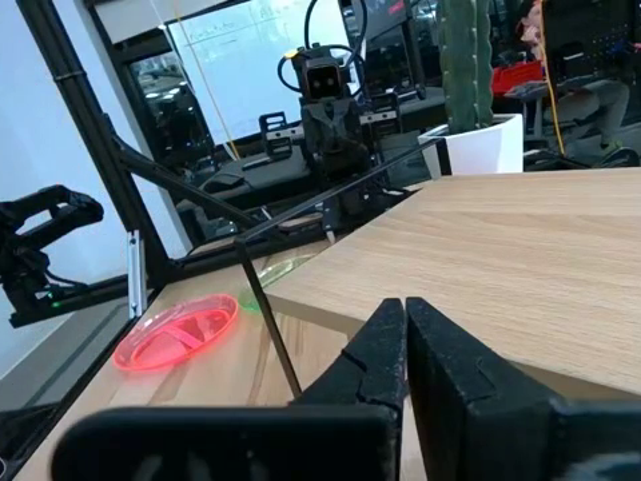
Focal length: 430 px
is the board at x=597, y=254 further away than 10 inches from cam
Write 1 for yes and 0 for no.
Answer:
0
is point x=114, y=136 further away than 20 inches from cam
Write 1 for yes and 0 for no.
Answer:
1
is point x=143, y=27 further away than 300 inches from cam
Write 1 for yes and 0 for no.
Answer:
0
